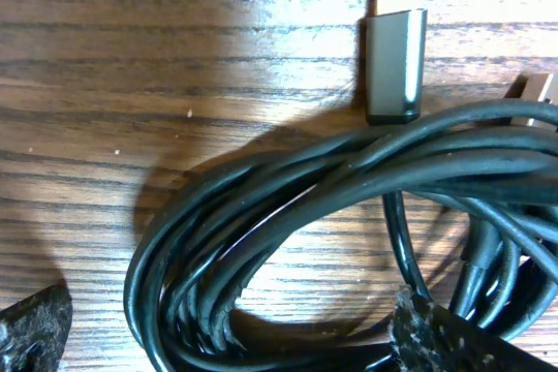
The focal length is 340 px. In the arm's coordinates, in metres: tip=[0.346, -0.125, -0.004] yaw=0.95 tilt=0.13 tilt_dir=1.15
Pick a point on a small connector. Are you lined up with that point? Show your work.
Small connector: at (546, 84)
Going straight down, the gripper lands at: (232, 305)
Error right in the image ~ 0.072 m
Error up in the image ~ 0.060 m
Image right, in the arm's axes = (cos(yaw), sin(yaw)) = (cos(0.95), sin(0.95)) = (0.582, 0.813)
Image up, in the arm's axes = (-sin(yaw), cos(yaw)) = (-0.813, 0.582)
Move = error right * image right + error up * image up = 0.072 * (0.582, 0.813) + 0.060 * (-0.813, 0.582) = (-0.007, 0.093) m
Goal = tip + move = (0.346, -0.125) + (-0.007, 0.093) = (0.339, -0.032) m
Length of the move = sqrt((-0.007)**2 + 0.093**2) = 0.093 m
Lined up (within 0.02 m)? 0.093 >= 0.02, so no
